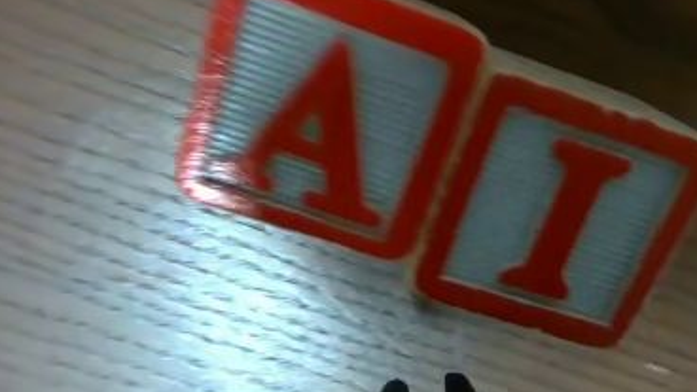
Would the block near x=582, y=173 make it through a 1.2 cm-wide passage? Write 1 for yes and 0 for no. 0
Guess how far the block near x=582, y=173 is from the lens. 7.1 cm
